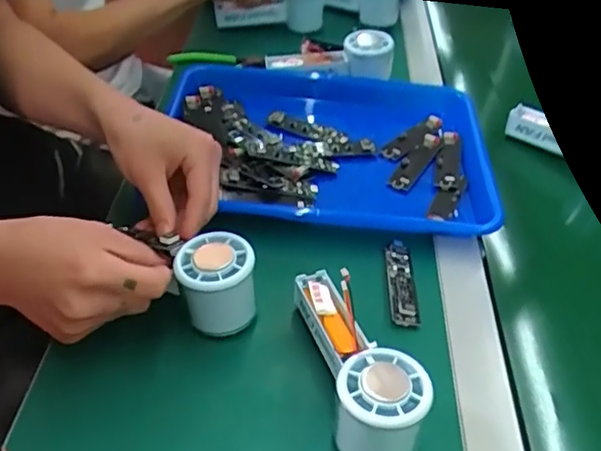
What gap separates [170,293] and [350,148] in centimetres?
26.8

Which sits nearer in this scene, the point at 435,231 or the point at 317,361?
the point at 317,361

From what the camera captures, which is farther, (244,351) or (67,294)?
(244,351)

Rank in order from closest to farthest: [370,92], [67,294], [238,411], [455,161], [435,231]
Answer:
[67,294] < [238,411] < [435,231] < [455,161] < [370,92]

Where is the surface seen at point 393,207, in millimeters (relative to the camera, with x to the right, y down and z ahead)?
(88, -17, 570)

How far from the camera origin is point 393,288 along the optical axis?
19.51 inches

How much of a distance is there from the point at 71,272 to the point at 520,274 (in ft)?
1.743

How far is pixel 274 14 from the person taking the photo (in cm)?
86.3

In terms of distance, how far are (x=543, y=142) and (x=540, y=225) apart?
98 mm

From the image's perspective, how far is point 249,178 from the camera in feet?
1.825

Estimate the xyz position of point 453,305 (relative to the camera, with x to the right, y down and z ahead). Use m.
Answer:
(0.127, 0.066, 0.497)

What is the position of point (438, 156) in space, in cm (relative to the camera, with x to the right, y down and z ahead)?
(14.6, -7.3, 63.1)

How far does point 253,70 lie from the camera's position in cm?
72.5

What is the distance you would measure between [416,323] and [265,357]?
0.405 feet

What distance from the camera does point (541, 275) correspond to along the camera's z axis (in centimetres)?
71.0

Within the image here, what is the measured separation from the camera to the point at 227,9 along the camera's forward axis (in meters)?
0.873

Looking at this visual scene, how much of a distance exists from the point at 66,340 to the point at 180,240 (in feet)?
0.343

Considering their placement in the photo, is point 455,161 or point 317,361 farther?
point 455,161

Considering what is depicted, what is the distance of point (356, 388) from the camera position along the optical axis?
1.208ft

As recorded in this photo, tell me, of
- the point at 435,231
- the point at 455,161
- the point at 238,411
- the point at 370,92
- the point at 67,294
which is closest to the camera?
the point at 67,294

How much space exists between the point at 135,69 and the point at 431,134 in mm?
705

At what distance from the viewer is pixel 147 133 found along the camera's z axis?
0.452 metres

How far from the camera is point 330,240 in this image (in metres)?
0.525
